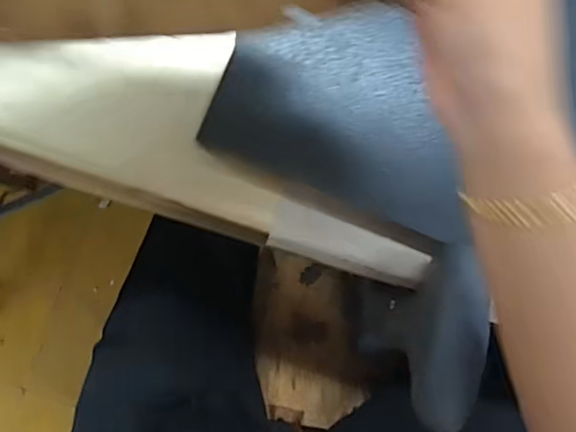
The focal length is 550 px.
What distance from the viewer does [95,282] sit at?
1123 mm

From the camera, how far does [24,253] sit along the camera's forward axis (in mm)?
1077

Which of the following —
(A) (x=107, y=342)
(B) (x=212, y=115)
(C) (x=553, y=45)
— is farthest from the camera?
(A) (x=107, y=342)

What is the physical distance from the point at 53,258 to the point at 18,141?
0.751 m

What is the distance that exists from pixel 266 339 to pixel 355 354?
0.326 ft

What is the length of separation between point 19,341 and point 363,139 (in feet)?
3.067

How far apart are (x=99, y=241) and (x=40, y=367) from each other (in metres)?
0.270

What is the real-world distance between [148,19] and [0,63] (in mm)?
232

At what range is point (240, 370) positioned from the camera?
61.5 centimetres

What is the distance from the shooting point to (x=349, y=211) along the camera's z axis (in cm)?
43.0

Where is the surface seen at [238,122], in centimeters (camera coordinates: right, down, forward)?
(-4.1, -7.4, 42.4)

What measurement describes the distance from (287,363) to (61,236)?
26.18 inches

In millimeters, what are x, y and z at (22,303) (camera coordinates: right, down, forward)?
(-542, 174, 1086)

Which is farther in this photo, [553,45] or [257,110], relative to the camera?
[257,110]

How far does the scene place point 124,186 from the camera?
0.429m

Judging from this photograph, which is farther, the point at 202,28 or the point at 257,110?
the point at 257,110

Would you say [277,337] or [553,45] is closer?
[553,45]

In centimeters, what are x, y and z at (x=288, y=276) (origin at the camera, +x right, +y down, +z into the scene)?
(-0.5, 6.5, 64.4)

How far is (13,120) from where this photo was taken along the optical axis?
414 millimetres

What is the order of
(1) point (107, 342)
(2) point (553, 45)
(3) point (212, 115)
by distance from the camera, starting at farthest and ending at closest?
(1) point (107, 342) > (3) point (212, 115) > (2) point (553, 45)

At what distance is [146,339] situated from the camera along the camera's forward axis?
0.611m

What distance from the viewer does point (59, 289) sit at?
3.635ft

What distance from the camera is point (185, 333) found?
618mm
